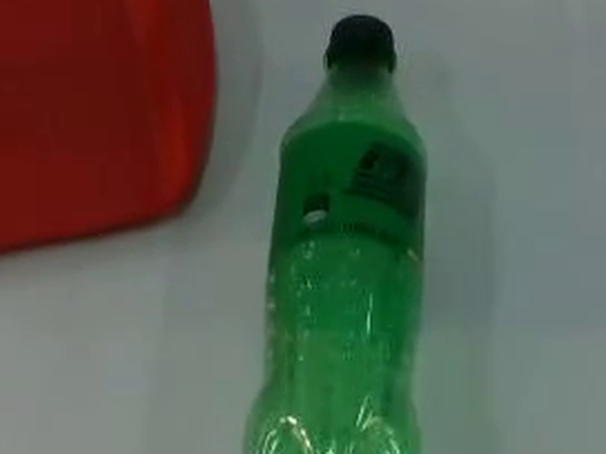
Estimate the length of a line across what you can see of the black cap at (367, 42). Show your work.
Physical span: about 2.7 cm
Endpoints: (331, 41), (393, 43)
Span in the image = sqrt((393 - 331)^2 + (43 - 41)^2) = 62 px
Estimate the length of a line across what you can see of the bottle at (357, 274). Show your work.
Physical span: about 5.7 cm
Endpoints: (268, 273), (420, 275)
Span in the image = sqrt((420 - 268)^2 + (275 - 273)^2) = 152 px
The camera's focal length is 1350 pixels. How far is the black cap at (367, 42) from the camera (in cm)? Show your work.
Distance from the camera = focal length * physical span / span in the image = 1350 * 2.7 / 62 = 58.8 cm
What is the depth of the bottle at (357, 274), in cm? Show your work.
Distance from the camera = focal length * physical span / span in the image = 1350 * 5.7 / 152 = 50.6 cm
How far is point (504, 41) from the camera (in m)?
0.649
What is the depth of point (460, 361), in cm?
53.8
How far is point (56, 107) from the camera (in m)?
0.632
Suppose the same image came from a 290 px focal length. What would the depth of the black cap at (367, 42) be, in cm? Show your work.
Distance from the camera = focal length * physical span / span in the image = 290 * 2.7 / 62 = 12.6 cm
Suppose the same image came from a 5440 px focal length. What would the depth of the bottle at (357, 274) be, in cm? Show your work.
Distance from the camera = focal length * physical span / span in the image = 5440 * 5.7 / 152 = 204.0 cm
